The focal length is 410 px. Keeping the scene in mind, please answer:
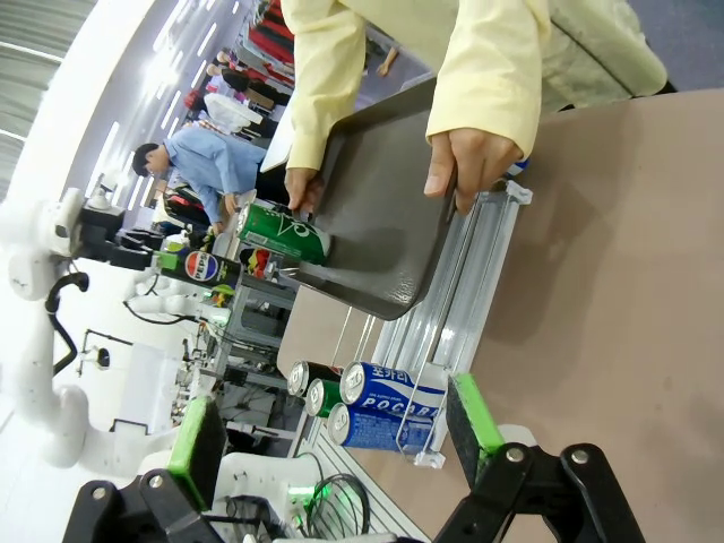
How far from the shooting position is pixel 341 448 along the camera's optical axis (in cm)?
71.6

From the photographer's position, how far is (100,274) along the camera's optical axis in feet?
9.254

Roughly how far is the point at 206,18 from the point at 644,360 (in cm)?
467.7

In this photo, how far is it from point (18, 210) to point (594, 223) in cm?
80.7

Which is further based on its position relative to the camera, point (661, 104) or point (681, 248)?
point (661, 104)

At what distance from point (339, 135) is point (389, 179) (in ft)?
0.731

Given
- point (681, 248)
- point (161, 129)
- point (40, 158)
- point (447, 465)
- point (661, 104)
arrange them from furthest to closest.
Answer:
point (161, 129)
point (40, 158)
point (447, 465)
point (661, 104)
point (681, 248)

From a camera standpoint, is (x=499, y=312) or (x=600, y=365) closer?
(x=600, y=365)

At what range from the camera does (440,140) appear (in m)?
0.358

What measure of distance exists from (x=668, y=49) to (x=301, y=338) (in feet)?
5.598

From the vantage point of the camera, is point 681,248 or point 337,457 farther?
point 337,457

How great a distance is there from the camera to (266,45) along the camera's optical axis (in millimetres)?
3501

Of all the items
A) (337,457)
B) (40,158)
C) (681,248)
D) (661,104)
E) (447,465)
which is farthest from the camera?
(40,158)

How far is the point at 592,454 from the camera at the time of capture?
8.9 centimetres

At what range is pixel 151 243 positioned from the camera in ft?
1.993

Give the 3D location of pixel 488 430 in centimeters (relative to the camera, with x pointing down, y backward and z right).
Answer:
(4.3, -10.8, 3.6)

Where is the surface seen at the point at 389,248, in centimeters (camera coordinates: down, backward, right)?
(-3.7, -47.8, 3.2)

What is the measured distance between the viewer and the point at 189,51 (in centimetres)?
350.5

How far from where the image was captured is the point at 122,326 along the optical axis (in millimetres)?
2907

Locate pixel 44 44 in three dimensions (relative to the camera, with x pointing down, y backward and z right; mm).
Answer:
(-2268, -2600, -3069)

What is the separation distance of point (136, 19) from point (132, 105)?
88.8 centimetres

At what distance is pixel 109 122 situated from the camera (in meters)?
3.104

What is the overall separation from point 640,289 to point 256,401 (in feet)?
11.764
